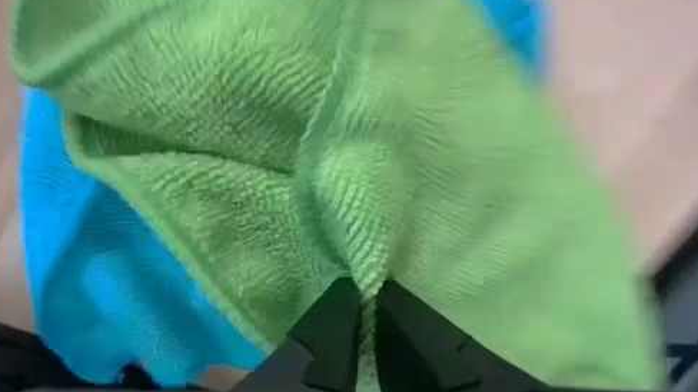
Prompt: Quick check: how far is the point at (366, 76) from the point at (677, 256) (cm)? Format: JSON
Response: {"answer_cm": 18.0}

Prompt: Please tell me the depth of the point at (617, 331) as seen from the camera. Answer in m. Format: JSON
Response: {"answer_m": 0.172}

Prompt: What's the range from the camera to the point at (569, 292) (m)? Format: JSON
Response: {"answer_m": 0.164}

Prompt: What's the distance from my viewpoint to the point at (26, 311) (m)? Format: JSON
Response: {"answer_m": 0.153}

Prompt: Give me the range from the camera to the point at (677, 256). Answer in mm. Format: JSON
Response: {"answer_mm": 213}

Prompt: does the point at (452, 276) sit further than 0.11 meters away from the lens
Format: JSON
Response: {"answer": true}

